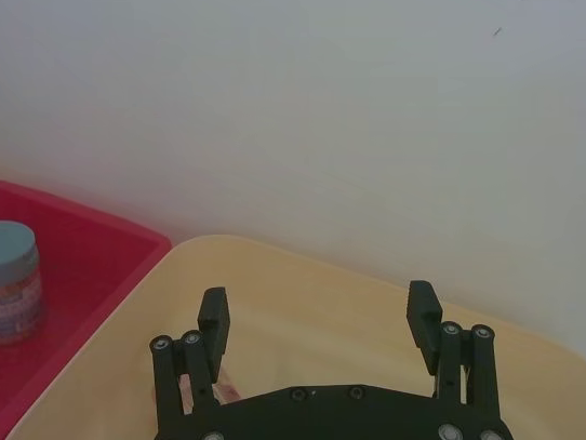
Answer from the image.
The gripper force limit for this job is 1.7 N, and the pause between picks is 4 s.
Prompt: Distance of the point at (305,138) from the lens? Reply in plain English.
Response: The camera's distance to the point at (305,138) comes out to 32.1 centimeters.

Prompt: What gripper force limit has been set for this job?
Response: The gripper force limit has been set to 1.7 N.

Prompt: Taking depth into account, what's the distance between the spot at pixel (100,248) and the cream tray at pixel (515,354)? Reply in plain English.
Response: The cream tray at pixel (515,354) lies at a distance from the spot at pixel (100,248) of about 34.9 centimeters.

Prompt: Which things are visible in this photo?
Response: Gripper, two bins, lidded jar, wall, partly hidden pinkish item.

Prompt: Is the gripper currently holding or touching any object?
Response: The gripper's jaws are open and hold nothing.

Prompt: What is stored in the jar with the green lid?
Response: The jar's lid is blue-grey, not green.

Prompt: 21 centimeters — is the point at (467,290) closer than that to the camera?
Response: no

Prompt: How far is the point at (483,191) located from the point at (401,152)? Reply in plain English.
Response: Taking depth into account, the point at (483,191) and the point at (401,152) are 6.9 centimeters apart.

